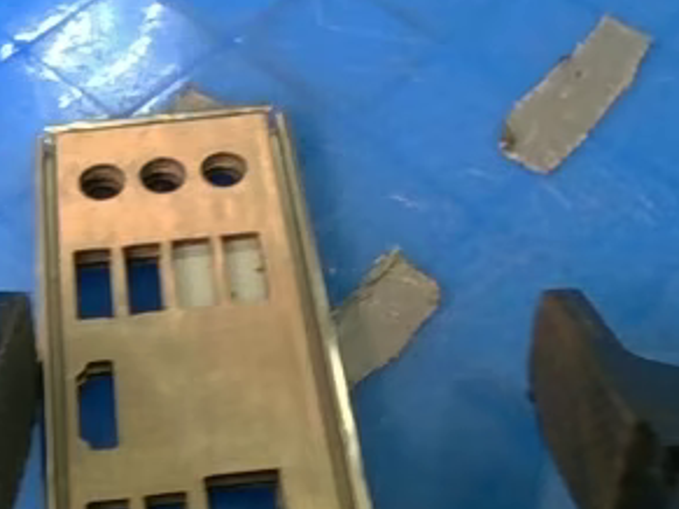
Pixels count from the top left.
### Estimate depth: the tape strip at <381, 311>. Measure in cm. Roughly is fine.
17 centimeters.

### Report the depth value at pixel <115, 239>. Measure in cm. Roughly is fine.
17 centimeters.

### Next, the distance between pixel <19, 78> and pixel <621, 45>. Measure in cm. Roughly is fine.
12 centimeters.

